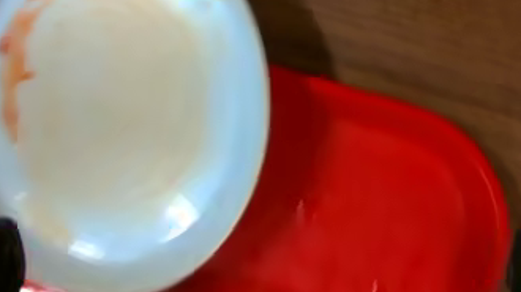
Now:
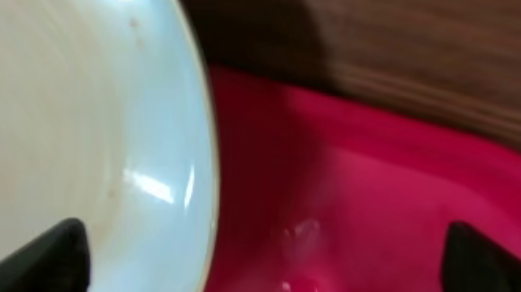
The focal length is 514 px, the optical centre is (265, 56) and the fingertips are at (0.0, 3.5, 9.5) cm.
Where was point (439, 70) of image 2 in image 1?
[400, 71]
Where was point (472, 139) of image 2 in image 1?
[416, 110]
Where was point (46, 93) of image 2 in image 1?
[154, 75]
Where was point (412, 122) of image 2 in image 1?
[383, 99]
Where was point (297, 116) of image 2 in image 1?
[314, 95]
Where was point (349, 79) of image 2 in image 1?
[346, 75]
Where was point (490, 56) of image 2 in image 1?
[430, 64]
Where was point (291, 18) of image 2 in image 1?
[311, 36]
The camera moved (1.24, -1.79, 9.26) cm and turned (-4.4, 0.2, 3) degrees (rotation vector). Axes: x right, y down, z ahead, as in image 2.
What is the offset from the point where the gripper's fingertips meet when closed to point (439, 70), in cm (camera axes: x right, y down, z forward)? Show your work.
Same point in image 1: (400, 71)
Lens distortion: small
Corrected for the turn = (400, 71) rotated by (4.4, -0.2, -3) degrees = (398, 24)
Shift in y = 24 − 70 = -46 px
Pixels from centre = 24 − 56 = -32 px
Depth = (focal length × move down − pixels from centre × move ahead) / shift = (514 × (-1.79) − (-32) × 9.26) / (-46) = (-920.06 − (-296.32)) / (-46) = -623.74 / (-46) = 13.6 cm
Right of the camera = (x − centre x) × depth / focal length = (439 − 265) × 13.6 / 514 = 4.6 cm
Down from the camera = (y − centre y) × depth / focal length = (70 − 56) × 13.6 / 514 = 0.4 cm
From the fingertips = (right, down, depth) − fingertips = (4.6, 0.4, 13.6) − (0.0, 3.5, 9.5) = (4.6, -3.1, 4.1) cm
Would closing now pinch that exact spot? no
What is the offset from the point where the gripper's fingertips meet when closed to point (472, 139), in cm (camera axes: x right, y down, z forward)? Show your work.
Same point in image 1: (416, 110)
Lens distortion: small
Corrected for the turn = (416, 110) rotated by (4.4, -0.2, -3) degrees = (415, 62)
Shift in y = 62 − 139 = -77 px
Pixels from centre = 62 − 56 = 6 px
Depth = (focal length × move down − pixels from centre × move ahead) / shift = (514 × (-1.79) − 6 × 9.26) / (-77) = (-920.06 − 55.56) / (-77) = -975.62 / (-77) = 12.7 cm
Right of the camera = (x − centre x) × depth / focal length = (472 − 265) × 12.7 / 514 = 5.1 cm
Down from the camera = (y − centre y) × depth / focal length = (139 − 56) × 12.7 / 514 = 2.1 cm
From the fingertips = (right, down, depth) − fingertips = (5.1, 2.1, 12.7) − (0.0, 3.5, 9.5) = (5.1, -1.4, 3.2) cm
Would closing now pinch that exact spot? no
